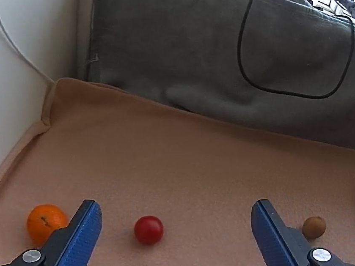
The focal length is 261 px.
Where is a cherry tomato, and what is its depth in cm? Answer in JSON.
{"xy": [149, 229], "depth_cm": 20.3}
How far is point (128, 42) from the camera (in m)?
0.316
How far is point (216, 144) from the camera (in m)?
0.327
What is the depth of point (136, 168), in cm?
27.3
